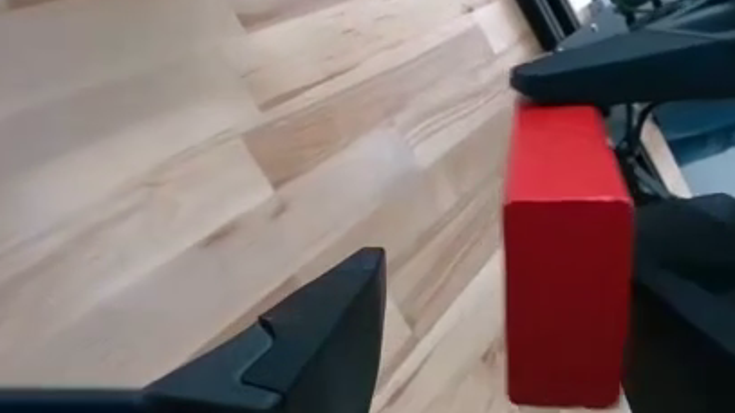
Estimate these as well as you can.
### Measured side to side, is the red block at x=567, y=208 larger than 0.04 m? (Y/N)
N

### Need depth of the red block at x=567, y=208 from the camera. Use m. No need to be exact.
roughly 0.08 m

